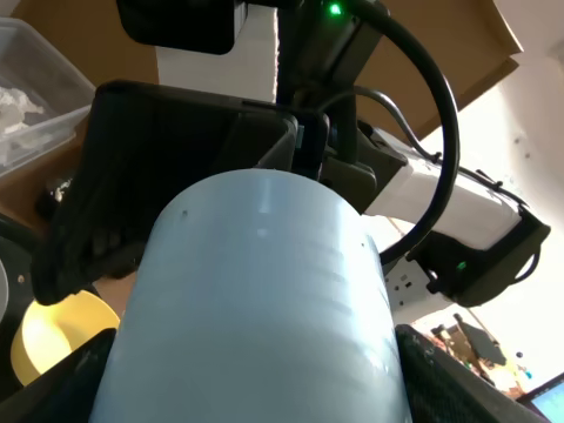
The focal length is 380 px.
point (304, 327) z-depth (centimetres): 7.0
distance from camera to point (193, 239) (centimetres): 8.6
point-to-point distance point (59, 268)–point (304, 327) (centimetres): 7.2
